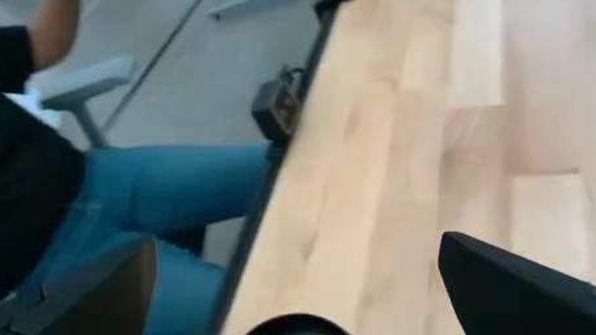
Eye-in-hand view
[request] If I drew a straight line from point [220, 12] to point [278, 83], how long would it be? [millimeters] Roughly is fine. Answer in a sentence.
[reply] The segment joining point [220, 12] and point [278, 83] has a length of 2662 millimeters.
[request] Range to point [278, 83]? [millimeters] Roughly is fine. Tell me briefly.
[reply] The camera sees point [278, 83] at a depth of 432 millimeters.
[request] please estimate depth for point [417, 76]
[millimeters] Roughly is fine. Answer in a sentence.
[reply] From the viewpoint of this photo, point [417, 76] is 444 millimeters away.
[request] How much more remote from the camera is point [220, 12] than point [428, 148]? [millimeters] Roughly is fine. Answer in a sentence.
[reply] With point [428, 148] set to zero depth, point [220, 12] sits at 2482 millimeters.
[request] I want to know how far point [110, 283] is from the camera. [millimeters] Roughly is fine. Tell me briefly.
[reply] Looking through the camera, point [110, 283] is about 76 millimeters away.
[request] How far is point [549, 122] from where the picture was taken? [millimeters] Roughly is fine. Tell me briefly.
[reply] The scene depth at point [549, 122] is 352 millimeters.
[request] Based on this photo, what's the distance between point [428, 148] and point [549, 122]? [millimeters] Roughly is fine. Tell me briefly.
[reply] The distance from point [428, 148] to point [549, 122] is 92 millimeters.
